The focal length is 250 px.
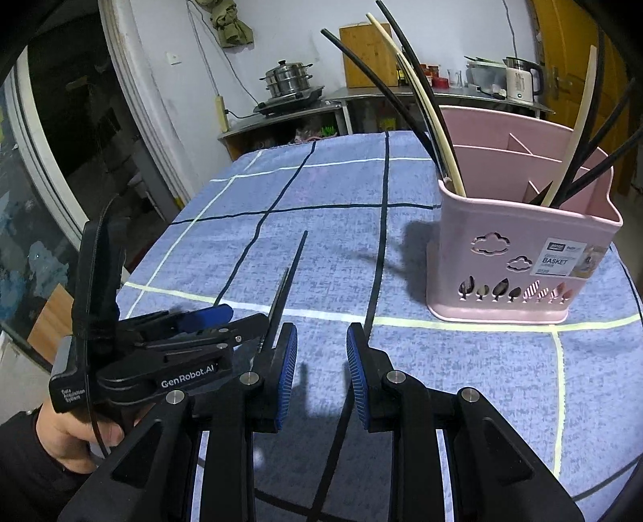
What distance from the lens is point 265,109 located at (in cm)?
108.1

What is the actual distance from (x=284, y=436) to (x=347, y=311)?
11.3 centimetres

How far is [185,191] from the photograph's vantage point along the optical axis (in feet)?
3.85

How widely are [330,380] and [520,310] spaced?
0.16m

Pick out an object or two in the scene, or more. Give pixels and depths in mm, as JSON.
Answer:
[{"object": "pink utensil basket", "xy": [519, 257], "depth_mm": 116}]

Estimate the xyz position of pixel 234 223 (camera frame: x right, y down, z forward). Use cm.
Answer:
(-12.8, -7.1, 35.3)

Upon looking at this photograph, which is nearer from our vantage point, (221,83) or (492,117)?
(492,117)

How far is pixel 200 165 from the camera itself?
1149mm

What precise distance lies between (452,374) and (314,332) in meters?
0.11

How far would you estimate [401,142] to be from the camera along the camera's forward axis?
0.42 metres

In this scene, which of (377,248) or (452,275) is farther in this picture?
(377,248)

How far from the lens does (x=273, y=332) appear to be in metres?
0.21

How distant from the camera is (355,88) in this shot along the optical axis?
45.80 inches

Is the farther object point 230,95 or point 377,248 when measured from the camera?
point 230,95

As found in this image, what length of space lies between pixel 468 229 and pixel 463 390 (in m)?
0.09

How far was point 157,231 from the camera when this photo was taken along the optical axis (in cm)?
205.2

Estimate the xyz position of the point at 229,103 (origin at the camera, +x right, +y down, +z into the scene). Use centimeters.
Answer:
(-55.8, -103.1, 120.4)

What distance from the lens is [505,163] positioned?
0.379 feet
